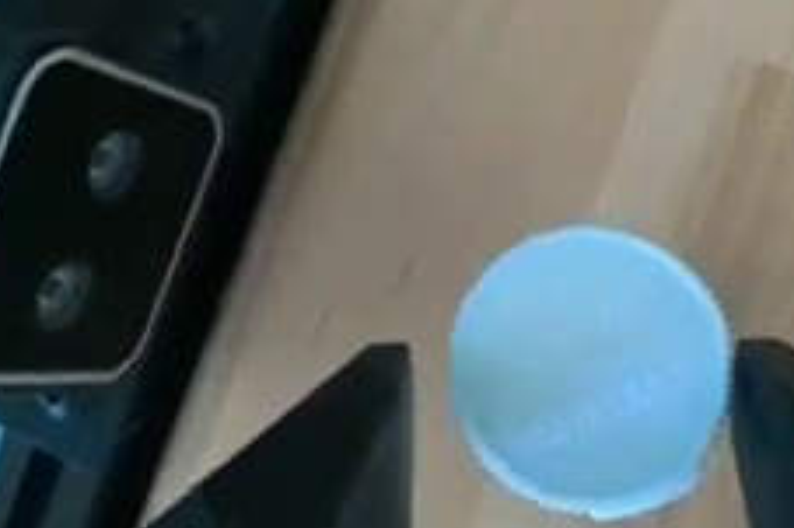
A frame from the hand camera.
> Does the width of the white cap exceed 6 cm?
no
